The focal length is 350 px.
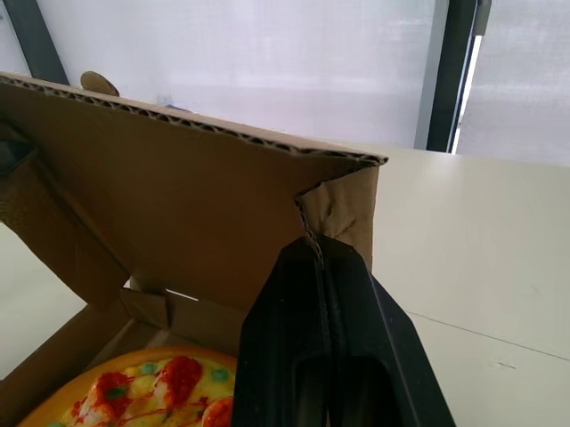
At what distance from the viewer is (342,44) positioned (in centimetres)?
71.6

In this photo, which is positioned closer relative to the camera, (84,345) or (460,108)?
(84,345)

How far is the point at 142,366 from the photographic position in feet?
0.74

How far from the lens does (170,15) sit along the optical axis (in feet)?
2.77

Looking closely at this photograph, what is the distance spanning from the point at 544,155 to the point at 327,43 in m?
0.48

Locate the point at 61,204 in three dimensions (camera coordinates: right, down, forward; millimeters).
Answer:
(-122, -6, 189)

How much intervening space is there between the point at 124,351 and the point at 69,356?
0.04 metres

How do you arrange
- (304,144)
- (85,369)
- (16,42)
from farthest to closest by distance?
(16,42), (85,369), (304,144)

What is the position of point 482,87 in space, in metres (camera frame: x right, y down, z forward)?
(0.367, -0.238, 0.653)

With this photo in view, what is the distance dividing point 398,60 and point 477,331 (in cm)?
57.7

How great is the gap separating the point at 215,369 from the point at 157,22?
2.992 feet

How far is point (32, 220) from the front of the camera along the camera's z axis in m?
0.18

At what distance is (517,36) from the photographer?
1.930 feet

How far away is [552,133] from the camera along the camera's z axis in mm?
648

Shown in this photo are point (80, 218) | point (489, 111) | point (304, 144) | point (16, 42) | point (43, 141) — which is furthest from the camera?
point (16, 42)

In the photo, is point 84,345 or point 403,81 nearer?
point 84,345

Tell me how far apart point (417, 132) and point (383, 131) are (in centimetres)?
7.3

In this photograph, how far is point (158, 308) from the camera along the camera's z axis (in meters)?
0.26

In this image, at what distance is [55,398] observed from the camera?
0.703 feet

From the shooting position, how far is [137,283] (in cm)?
25.5

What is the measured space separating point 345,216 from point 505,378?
0.747 ft

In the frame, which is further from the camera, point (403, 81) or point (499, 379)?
point (403, 81)

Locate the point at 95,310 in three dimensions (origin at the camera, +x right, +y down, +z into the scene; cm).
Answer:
(-13.4, 6.7, 24.3)
